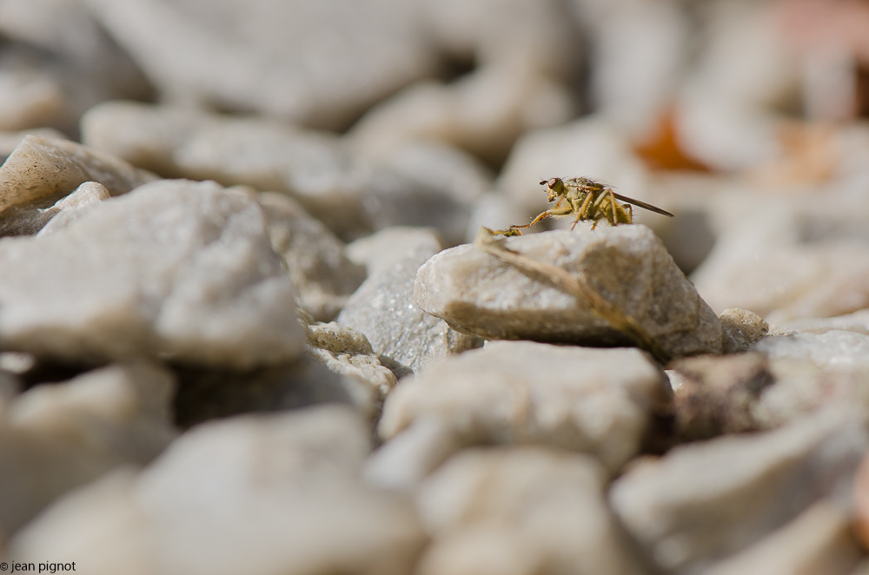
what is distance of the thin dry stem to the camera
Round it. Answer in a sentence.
From the look of it, the thin dry stem is 6 centimeters from the camera.
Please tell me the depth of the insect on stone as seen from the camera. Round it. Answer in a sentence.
The camera depth at the insect on stone is 7 centimeters.
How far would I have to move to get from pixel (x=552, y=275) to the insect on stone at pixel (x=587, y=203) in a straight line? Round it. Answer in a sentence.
The real-world distance between pixel (x=552, y=275) and the insect on stone at pixel (x=587, y=203) is approximately 1 centimeter.
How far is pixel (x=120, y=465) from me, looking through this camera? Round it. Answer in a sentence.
In this image, the depth of pixel (x=120, y=465) is roughly 5 centimeters.
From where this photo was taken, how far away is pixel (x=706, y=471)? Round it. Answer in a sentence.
Pixel (x=706, y=471) appears at a camera distance of 5 centimeters.
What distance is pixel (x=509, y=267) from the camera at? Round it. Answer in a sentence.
The distance from the camera to pixel (x=509, y=267) is 6 centimeters.
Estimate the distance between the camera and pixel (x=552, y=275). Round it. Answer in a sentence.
The camera sees pixel (x=552, y=275) at a depth of 6 centimeters.
